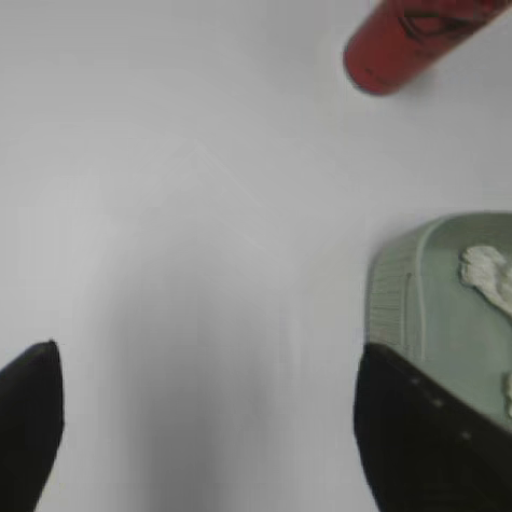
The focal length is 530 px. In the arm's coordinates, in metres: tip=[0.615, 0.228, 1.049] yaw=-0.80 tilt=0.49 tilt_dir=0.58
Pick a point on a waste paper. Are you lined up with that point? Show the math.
Waste paper: pixel (510, 307)
Going straight down, the gripper lands at: (162, 325)
Error right in the image ≈ 0.279 m
Error up in the image ≈ 0.018 m
Image right, in the arm's axes = (cos(yaw), sin(yaw)) = (cos(-0.80), sin(-0.80)) = (0.697, -0.717)
Image up, in the arm's axes = (-sin(yaw), cos(yaw)) = (0.717, 0.697)
Move = error right * image right + error up * image up = 0.279 * (0.697, -0.717) + 0.018 * (0.717, 0.697) = (0.207, -0.187) m
New position = tip + move = (0.615, 0.228) + (0.207, -0.187) = (0.822, 0.041) m
Distance to move = sqrt(0.207^2 + (-0.187)^2) = 0.279 m
Lined up (within 0.02 m)? 0.279 >= 0.02, so no
